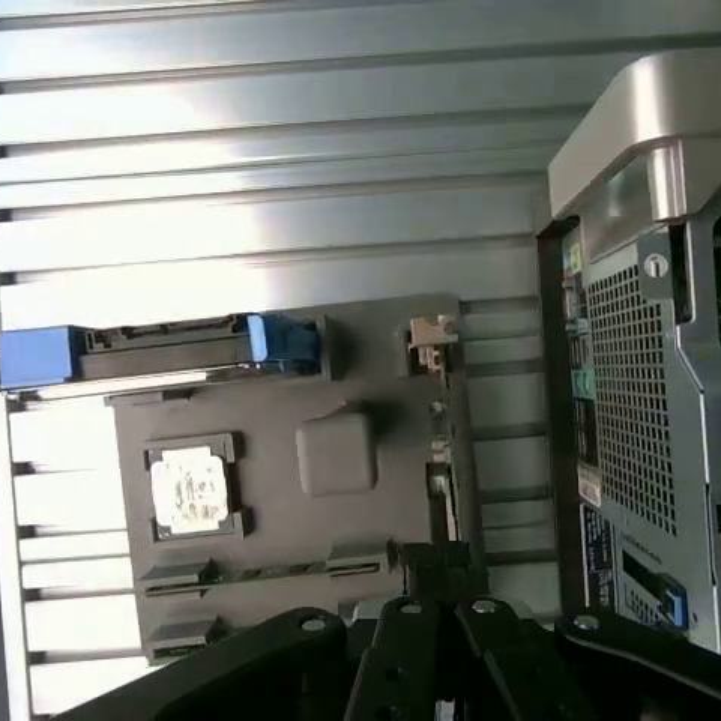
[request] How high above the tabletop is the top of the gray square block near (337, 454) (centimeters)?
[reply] About 14.3 cm.
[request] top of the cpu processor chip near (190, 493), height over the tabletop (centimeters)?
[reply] About 2.1 cm.
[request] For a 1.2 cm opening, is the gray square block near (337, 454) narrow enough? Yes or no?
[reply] No.
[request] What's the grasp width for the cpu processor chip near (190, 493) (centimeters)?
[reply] About 4.4 cm.
